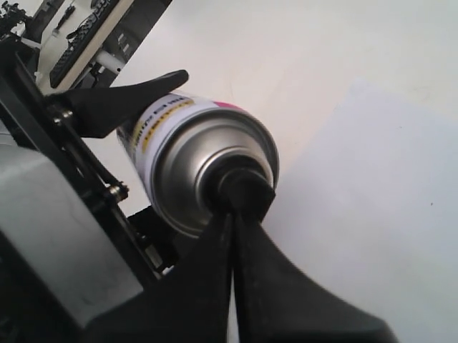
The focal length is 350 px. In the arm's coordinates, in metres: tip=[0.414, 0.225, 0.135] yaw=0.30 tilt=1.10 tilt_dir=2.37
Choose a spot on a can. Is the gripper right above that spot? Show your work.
Can: at (184, 135)
Going straight down, the gripper lands at: (404, 311)
Offset right in the image: about -0.017 m
Offset up in the image: about 0.051 m
Image right, in the arm's axes = (cos(yaw), sin(yaw)) = (cos(0.30), sin(0.30)) = (0.955, 0.296)
Image up, in the arm's axes = (-sin(yaw), cos(yaw)) = (-0.296, 0.955)
Move = offset right * image right + offset up * image up = -0.017 * (0.955, 0.296) + 0.051 * (-0.296, 0.955) = (-0.031, 0.044) m
Goal = tip + move = (0.414, 0.225) + (-0.031, 0.044) = (0.383, 0.269) m
Distance to move = sqrt((-0.031)^2 + 0.044^2) = 0.054 m
Lined up (within 0.02 m)? 0.054 >= 0.02, so no
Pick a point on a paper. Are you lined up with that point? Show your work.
Paper: at (363, 214)
Going straight down, the gripper lands at: (404, 311)
Offset right in the image: about -0.014 m
Offset up in the image: about 0.069 m
Image right, in the arm's axes = (cos(yaw), sin(yaw)) = (cos(0.30), sin(0.30)) = (0.955, 0.296)
Image up, in the arm's axes = (-sin(yaw), cos(yaw)) = (-0.296, 0.955)
Move = offset right * image right + offset up * image up = -0.014 * (0.955, 0.296) + 0.069 * (-0.296, 0.955) = (-0.034, 0.062) m
Goal = tip + move = (0.414, 0.225) + (-0.034, 0.062) = (0.380, 0.287) m
Distance to move = sqrt((-0.034)^2 + 0.062^2) = 0.071 m
Lined up (within 0.02 m)? 0.071 >= 0.02, so no
